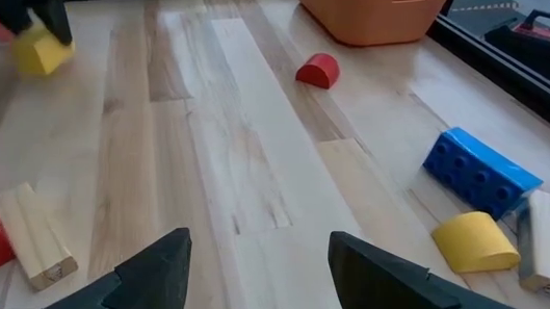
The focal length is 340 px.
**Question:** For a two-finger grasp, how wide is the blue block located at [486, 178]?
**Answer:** About 38 mm

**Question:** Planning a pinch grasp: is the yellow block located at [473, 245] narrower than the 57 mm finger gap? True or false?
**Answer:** True

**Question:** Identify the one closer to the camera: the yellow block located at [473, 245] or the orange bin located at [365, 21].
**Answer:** The yellow block

